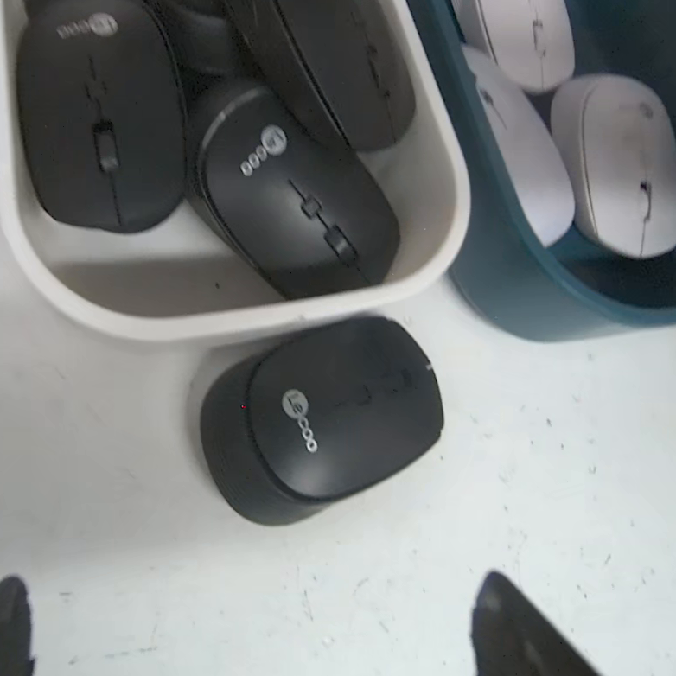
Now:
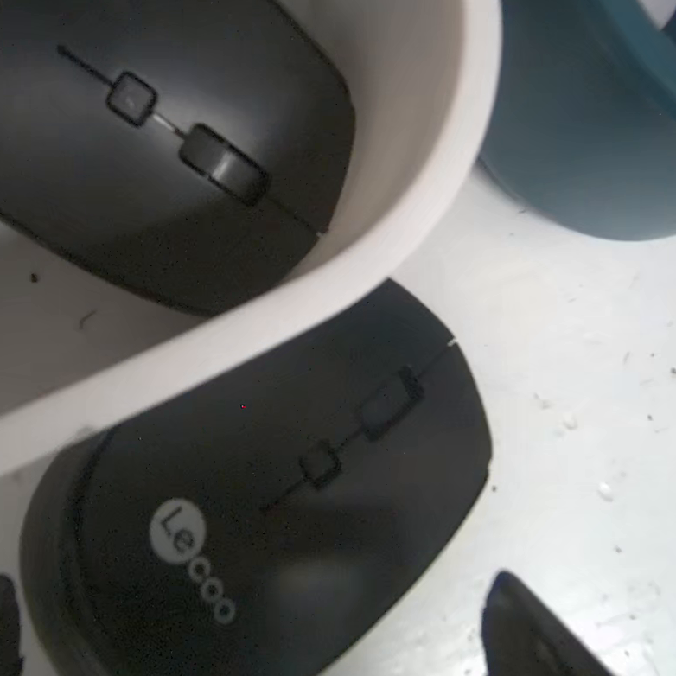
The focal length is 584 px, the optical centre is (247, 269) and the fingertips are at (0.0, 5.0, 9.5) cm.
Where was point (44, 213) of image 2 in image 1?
[259, 248]
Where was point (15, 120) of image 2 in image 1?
[261, 205]
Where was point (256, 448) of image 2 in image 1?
[334, 378]
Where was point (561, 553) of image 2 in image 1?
[473, 501]
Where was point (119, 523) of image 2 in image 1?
[269, 390]
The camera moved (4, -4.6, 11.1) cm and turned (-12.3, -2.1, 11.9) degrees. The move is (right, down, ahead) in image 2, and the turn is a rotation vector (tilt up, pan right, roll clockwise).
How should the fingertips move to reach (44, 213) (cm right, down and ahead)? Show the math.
Match in image 1: (259, 248)
Lens distortion: small
Without the rotation = (259, 248) rotated by (12.3, 2.1, -11.9) degrees = (263, 116)
Shift in x = 263 − 44 = 219 px
Pixels from centre = 263 − 247 = 16 px
Depth = (focal length × move right − pixels from centre × move ahead) ÷ shift = (584 × 4 − 16 × 11.1) ÷ 219 = (2336 − 177.6) ÷ 219 = 2158.4 ÷ 219 = 9.9 cm
Right of the camera = (x − centre x) × depth ÷ focal length = (44 − 247) × 9.9 ÷ 584 = -3.4 cm
Down from the camera = (y − centre y) × depth ÷ focal length = (213 − 269) × 9.9 ÷ 584 = -0.9 cm
From the fingertips = (right, down, depth) − fingertips = (-3.4, -0.9, 9.9) − (0.0, 5.0, 9.5) = (-3.4, -5.9, 0.4) cm
Is that point where the fingertips would close? no
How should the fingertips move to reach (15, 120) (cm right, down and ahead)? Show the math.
Match in image 1: (261, 205)
Lens distortion: small
Without the rotation = (261, 205) rotated by (12.3, 2.1, -11.9) degrees = (256, 70)
Shift in x = 256 − 15 = 241 px
Pixels from centre = 256 − 247 = 9 px
Depth = (focal length × move right − pixels from centre × move ahead) ÷ shift = (584 × 4 − 9 × 11.1) ÷ 241 = (2336 − 99.9) ÷ 241 = 2236.1 ÷ 241 = 9.3 cm
Right of the camera ≈ -3.7 cm
Down from the camera ≈ -2.2 cm
From the fingertips = (right, down, depth) − fingertips = (-3.7, -2.2, 9.3) − (0.0, 5.0, 9.5) = (-3.7, -7.2, -0.2) cm
Is that point where the fingertips would close? no
